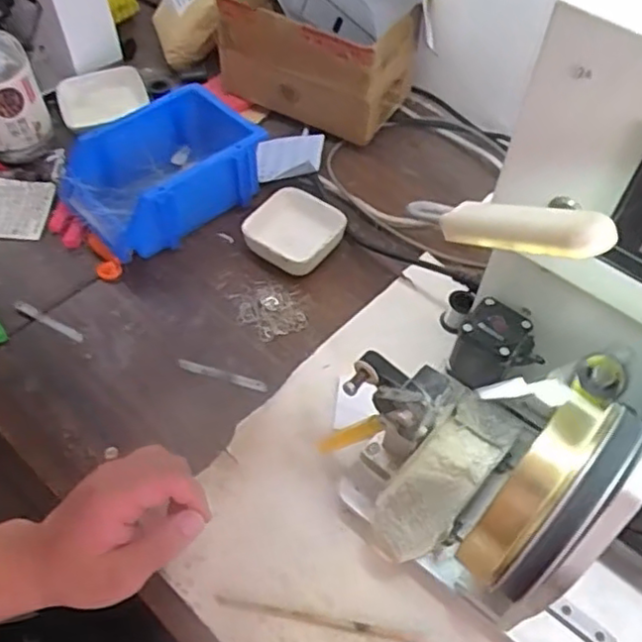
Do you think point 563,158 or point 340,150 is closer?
point 563,158

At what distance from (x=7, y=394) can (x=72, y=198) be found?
20.2 cm

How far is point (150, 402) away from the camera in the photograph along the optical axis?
562 mm

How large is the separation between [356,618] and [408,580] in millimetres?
48

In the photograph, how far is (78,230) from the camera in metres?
0.650

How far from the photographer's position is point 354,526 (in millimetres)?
505

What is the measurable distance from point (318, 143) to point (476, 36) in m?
0.313

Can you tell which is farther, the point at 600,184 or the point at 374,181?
the point at 374,181

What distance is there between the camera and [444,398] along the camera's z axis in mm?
449

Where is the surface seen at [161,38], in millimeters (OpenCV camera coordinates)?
(-203, -361, 842)

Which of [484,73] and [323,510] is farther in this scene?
[484,73]

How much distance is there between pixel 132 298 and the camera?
0.627 m

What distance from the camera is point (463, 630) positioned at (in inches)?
18.15

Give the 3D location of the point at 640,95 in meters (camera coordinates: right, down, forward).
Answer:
(0.147, -0.104, 0.304)

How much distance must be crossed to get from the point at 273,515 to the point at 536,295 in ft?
0.871

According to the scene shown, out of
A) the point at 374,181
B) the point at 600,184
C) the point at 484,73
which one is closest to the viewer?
the point at 600,184

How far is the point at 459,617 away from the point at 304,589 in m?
0.111

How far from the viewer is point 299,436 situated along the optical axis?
21.74 inches

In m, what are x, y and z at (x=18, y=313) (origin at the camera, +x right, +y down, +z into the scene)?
(-0.279, -0.007, 0.609)

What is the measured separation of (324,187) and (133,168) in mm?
205

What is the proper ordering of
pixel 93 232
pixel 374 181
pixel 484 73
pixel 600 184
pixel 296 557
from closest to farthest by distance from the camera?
1. pixel 600 184
2. pixel 296 557
3. pixel 93 232
4. pixel 374 181
5. pixel 484 73

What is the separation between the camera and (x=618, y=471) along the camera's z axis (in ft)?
1.022

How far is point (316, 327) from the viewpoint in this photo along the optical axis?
61.5 centimetres
